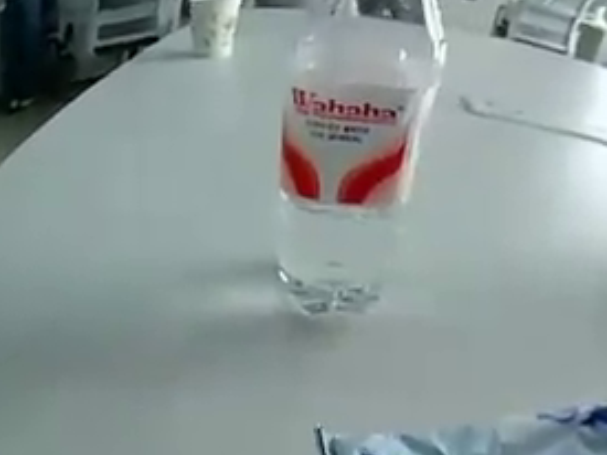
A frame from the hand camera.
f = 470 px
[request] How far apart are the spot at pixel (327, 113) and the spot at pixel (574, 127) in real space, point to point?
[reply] About 17.7 inches.
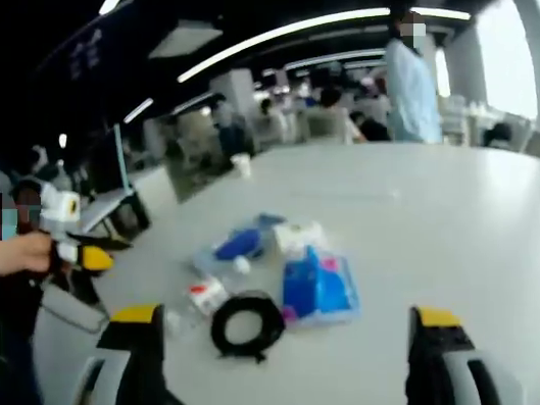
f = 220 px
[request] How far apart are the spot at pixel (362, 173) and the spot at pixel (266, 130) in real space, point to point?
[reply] About 98.8 inches.
